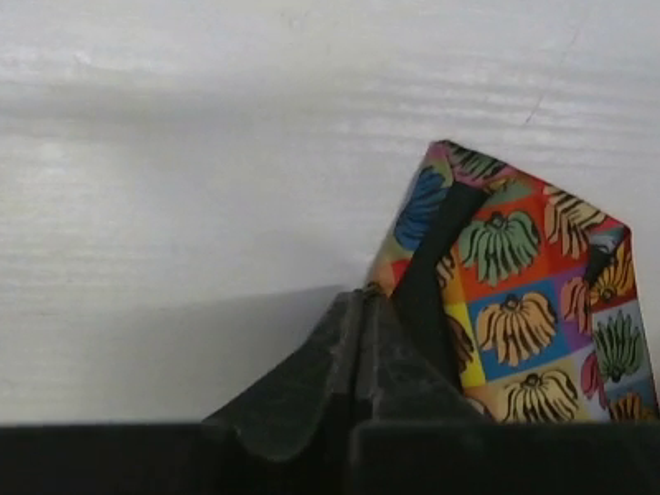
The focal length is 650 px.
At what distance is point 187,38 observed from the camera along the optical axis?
0.445 feet

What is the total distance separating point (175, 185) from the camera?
0.14 meters

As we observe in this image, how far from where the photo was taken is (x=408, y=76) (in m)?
0.14

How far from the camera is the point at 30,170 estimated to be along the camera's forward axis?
13.5 cm

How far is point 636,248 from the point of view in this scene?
0.16m

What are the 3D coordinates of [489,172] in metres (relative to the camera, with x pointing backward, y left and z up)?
(-0.147, -0.037, 0.017)

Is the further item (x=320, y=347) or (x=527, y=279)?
(x=527, y=279)

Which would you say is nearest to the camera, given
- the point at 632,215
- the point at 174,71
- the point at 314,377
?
the point at 314,377

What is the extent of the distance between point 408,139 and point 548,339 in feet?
0.19

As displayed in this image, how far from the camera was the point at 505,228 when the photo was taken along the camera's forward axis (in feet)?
0.48

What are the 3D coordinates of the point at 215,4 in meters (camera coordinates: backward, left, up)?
(-0.135, 0.024, 0.050)

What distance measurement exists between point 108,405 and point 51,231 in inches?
1.53

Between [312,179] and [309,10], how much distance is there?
3.6cm

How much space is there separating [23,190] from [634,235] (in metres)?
0.14

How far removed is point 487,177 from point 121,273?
0.08 meters

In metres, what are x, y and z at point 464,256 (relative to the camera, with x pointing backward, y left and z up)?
(-0.146, -0.031, -0.002)

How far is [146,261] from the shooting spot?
0.14 m

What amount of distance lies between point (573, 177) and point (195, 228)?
3.58 inches

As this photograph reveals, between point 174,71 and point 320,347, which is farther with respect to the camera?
point 174,71

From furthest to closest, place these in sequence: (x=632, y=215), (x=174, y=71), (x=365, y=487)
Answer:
(x=632, y=215) → (x=174, y=71) → (x=365, y=487)

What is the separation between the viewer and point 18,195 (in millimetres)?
135

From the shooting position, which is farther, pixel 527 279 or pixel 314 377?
pixel 527 279

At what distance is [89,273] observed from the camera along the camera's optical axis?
140 mm
